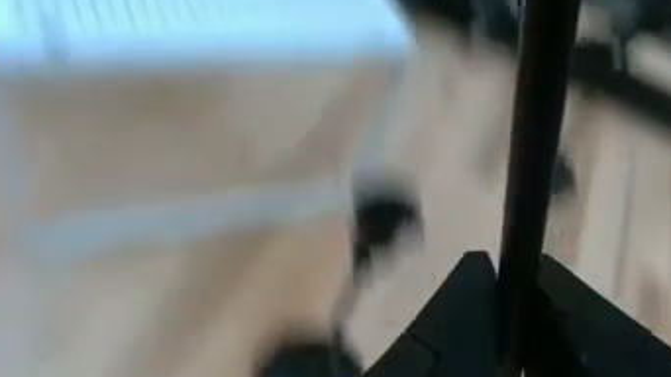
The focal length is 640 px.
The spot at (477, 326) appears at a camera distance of 0.075 m.
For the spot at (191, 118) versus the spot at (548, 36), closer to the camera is the spot at (548, 36).
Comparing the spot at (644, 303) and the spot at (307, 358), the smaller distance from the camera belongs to the spot at (307, 358).
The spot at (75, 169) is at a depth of 0.510 m.
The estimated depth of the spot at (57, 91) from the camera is 0.557 m.
